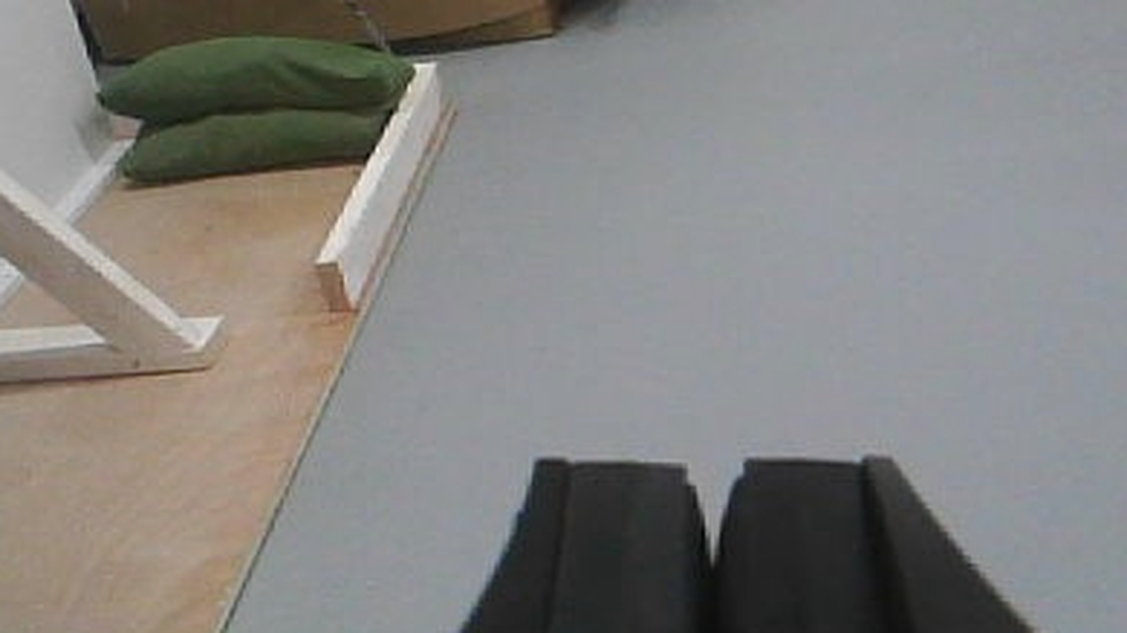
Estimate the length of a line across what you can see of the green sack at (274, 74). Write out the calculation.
Physical size ≈ 47.5 cm
Endpoints: (101, 87), (410, 65)
Apparent size = √((410 − 101)² + (87 − 65)²) = 310 px
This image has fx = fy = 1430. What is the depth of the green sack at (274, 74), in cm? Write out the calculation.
Depth = focal length × physical size ÷ apparent size = 1430 × 47.5 ÷ 310 = 219.1 cm
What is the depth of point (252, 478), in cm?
158.9
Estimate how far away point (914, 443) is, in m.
1.52
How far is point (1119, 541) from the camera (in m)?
1.36
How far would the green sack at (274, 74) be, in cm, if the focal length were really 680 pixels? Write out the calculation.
Depth = focal length × physical size ÷ apparent size = 680 × 47.5 ÷ 310 = 104.2 cm
